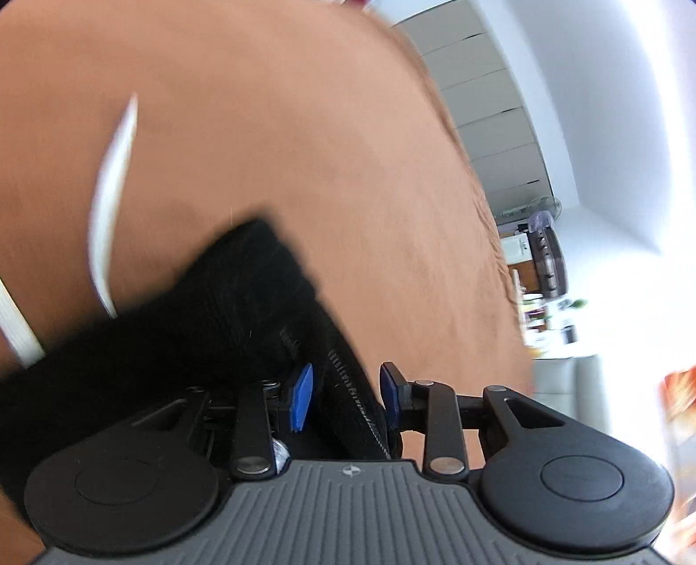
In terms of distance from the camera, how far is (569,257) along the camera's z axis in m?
2.413

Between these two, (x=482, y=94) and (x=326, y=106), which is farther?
(x=482, y=94)

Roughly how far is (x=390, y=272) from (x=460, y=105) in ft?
9.880

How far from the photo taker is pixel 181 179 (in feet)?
0.529

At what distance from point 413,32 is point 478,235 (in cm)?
263.1

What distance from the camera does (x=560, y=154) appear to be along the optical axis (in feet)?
8.513

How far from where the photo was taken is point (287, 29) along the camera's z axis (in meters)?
0.268

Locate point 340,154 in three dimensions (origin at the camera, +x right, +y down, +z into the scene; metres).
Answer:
(-0.008, -0.128, 0.311)

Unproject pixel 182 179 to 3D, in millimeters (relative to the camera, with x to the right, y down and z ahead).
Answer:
(-93, -58, 161)

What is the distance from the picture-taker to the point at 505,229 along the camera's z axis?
9.011 ft

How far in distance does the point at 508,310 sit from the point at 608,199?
2.279 meters

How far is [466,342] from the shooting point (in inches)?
21.76

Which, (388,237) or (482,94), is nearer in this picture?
(388,237)

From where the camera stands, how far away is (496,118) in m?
2.611

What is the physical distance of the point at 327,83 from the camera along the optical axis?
1.038ft

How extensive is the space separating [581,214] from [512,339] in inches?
101.15

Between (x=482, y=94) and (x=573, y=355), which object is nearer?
(x=573, y=355)

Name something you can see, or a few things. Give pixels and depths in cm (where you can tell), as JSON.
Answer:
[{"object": "black pants", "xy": [207, 332]}, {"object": "brown bedspread", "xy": [304, 150], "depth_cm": 26.0}]
